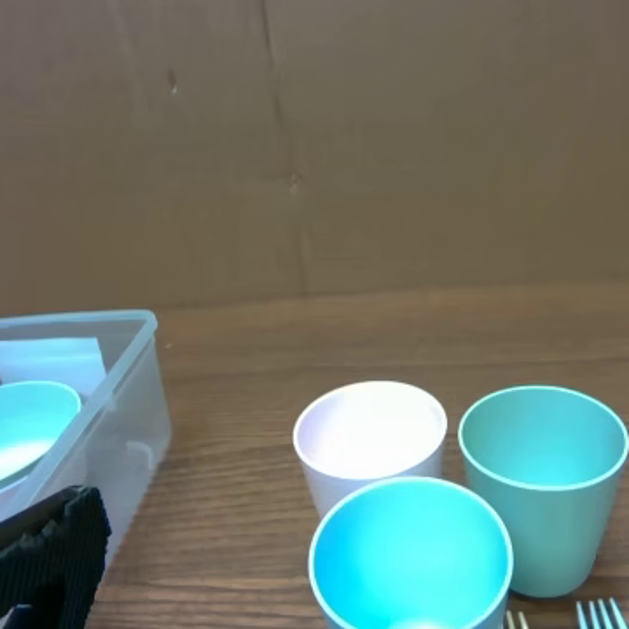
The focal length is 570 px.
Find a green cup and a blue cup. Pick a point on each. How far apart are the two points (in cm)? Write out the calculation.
Green cup: at (540, 435), depth ≈ 30.6 cm
Blue cup: at (413, 544), depth ≈ 25.2 cm
Difference across the image ≈ 8.2 cm
Depth difference = 30.6 - 25.2 = 5.4 cm
Straight-line distance = sqrt(difference across the image^2 + depth difference^2) = sqrt(8.2^2 + 5.4^2) = 9.8 cm
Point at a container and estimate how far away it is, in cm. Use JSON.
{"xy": [86, 350], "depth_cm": 40.3}
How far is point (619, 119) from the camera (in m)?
0.544
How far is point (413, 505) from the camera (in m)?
0.246
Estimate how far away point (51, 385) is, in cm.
39.2
